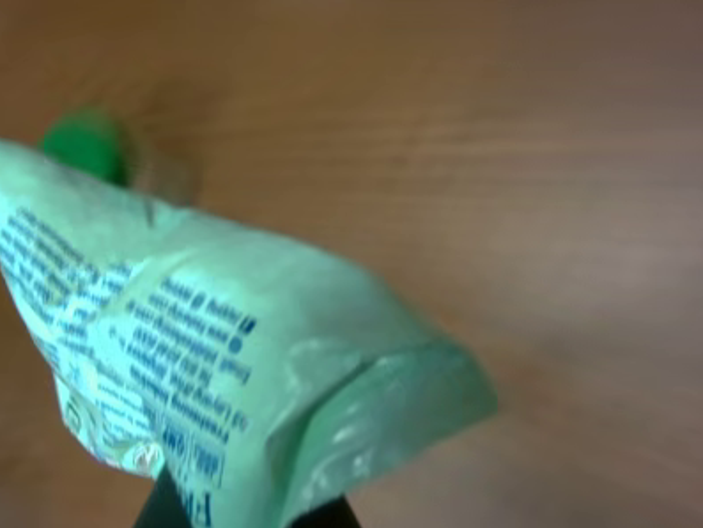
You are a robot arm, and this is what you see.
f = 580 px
**Question:** Estimate the distance from the camera to pixel (340, 371).
(A) 291 mm
(B) 141 mm
(C) 69 mm
**Answer:** C

**Question:** Please report the distance between the lens and pixel (624, 427).
(A) 291 mm
(B) 2529 mm
(C) 598 mm
(D) 1230 mm
**Answer:** A

**Question:** Which is closest to the camera between pixel (268, 38) and pixel (521, 218)?
(A) pixel (268, 38)
(B) pixel (521, 218)
**Answer:** B

**Question:** Could you estimate how far pixel (657, 468) is from the camera?
(A) 284 mm
(B) 131 mm
(C) 28 mm
(D) 61 mm
**Answer:** A

**Question:** In this picture, how far from the camera is pixel (156, 132)?
(A) 1453 mm
(B) 405 mm
(C) 2755 mm
(D) 767 mm
**Answer:** B

**Question:** How far off is pixel (657, 468) from pixel (340, 371)?
(A) 268 mm
(B) 1204 mm
(C) 568 mm
(D) 2549 mm
**Answer:** A

**Question:** Find the distance between pixel (46, 211) and the camera.
(A) 96 mm
(B) 54 mm
**Answer:** A

**Question:** How far does pixel (624, 427) sit from pixel (156, 132)?
(A) 169 mm
(B) 340 mm
(C) 84 mm
(D) 42 mm
**Answer:** B

